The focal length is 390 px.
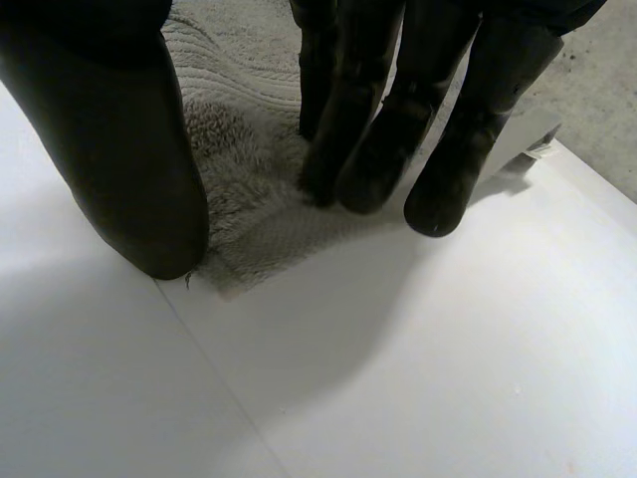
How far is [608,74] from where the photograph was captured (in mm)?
447

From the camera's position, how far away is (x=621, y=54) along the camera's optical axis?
1.429 feet

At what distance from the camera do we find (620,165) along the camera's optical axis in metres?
0.461

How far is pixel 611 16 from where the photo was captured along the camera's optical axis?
0.433 metres

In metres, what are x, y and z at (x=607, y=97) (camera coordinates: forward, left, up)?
(0.453, -0.341, 0.162)

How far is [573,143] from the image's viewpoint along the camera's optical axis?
0.485 metres

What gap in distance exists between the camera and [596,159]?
47.4 cm

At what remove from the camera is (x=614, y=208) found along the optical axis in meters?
0.402

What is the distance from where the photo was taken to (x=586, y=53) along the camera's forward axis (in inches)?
17.89

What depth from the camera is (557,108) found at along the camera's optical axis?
1.595ft
